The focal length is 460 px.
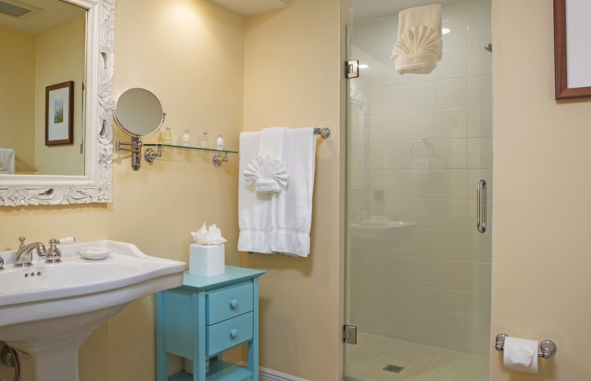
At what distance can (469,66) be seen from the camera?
2005 mm

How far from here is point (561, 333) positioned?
1.69 metres

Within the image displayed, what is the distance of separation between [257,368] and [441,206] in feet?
3.83

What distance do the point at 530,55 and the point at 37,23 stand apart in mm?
1857

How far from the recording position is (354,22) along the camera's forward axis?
236 cm

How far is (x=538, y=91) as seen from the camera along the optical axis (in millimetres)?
1722

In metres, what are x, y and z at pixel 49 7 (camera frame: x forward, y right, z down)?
(1.76, -0.93, -0.69)

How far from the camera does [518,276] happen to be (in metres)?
1.77

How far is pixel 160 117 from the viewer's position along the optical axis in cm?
207

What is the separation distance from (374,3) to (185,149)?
1219 millimetres

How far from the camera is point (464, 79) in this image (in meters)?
2.02

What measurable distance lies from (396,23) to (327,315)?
1456 mm

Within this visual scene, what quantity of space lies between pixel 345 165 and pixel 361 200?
0.20m

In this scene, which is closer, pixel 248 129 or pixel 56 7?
pixel 56 7

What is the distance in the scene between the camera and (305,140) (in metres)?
2.29

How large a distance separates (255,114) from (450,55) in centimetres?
109

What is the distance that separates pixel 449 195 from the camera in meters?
2.09

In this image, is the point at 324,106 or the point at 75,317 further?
the point at 324,106

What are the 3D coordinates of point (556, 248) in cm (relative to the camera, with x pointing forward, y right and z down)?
(169, 97, 22)

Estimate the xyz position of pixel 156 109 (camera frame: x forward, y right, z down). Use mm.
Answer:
(2061, -618, -359)

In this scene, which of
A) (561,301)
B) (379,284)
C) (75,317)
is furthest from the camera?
(379,284)

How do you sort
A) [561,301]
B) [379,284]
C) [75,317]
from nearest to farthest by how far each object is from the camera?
[75,317] → [561,301] → [379,284]

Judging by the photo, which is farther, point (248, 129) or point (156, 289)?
point (248, 129)
